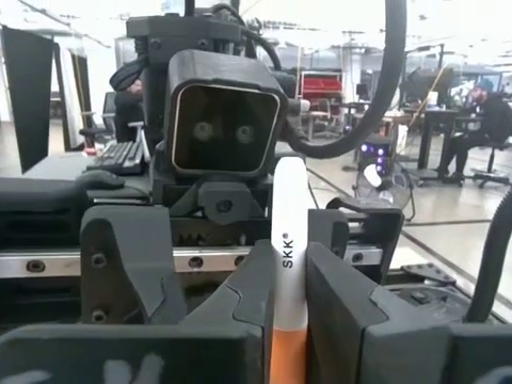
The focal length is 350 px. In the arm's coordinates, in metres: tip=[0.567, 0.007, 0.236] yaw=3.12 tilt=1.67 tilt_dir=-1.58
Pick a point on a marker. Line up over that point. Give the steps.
Marker: at (289, 201)
Where the gripper would land: (289, 252)
Gap right in the image ≈ -0.002 m
Gap up in the image ≈ -0.002 m
Image right, in the arm's axes = (cos(yaw), sin(yaw)) = (cos(3.12), sin(3.12)) = (-1.000, 0.022)
Image up, in the arm's axes = (-sin(yaw), cos(yaw)) = (-0.022, -1.000)
Move = gap right × image right + gap up × image up = -0.002 × (-1.000, 0.022) + (-0.002) × (-0.022, -1.000) = (0.002, 0.002) m
Target = tip + move = (0.567, 0.007) + (0.002, 0.002) = (0.569, 0.009) m
Length of the move = √(0.002² + 0.002²) = 0.003 m
Lined up already (within 0.02 m)? 0.003 < 0.02, so yes
